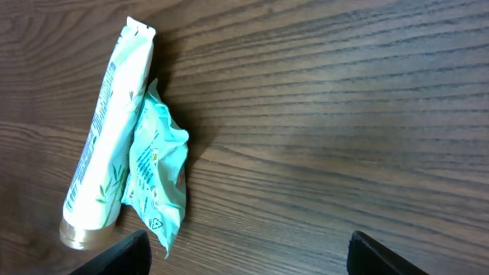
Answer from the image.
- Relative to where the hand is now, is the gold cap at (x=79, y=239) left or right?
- Confirmed: left.
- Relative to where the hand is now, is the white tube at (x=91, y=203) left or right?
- Confirmed: left.
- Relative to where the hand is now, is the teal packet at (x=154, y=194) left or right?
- Confirmed: left.
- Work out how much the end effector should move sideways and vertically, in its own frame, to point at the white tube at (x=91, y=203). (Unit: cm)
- You'd move 13.6 cm left and 6.8 cm down.
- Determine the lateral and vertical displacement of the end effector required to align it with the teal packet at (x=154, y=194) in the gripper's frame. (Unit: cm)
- You'd move 7.3 cm left and 4.8 cm down.
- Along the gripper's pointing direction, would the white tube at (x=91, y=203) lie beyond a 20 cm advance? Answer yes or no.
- No.
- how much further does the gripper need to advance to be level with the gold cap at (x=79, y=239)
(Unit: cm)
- The gold cap at (x=79, y=239): 11.4 cm.
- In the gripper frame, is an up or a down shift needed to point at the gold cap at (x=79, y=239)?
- Move the gripper down.
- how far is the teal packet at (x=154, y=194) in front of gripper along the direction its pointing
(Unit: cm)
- 10.2 cm forward.
